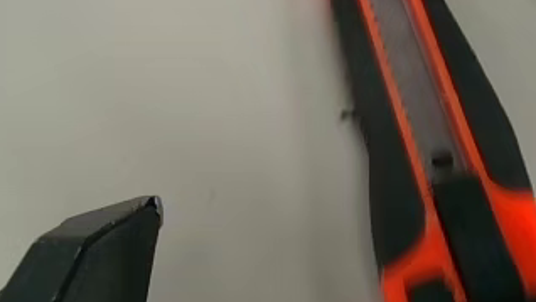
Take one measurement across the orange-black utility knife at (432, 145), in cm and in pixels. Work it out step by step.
True size ≈ 3.1 cm
Endpoints: (369, 159), (511, 129)
Size in the image = √((511 - 369)² + (159 - 129)²) = 145 px
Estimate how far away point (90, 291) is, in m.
0.074
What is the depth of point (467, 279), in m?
0.125
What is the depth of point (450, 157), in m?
0.141
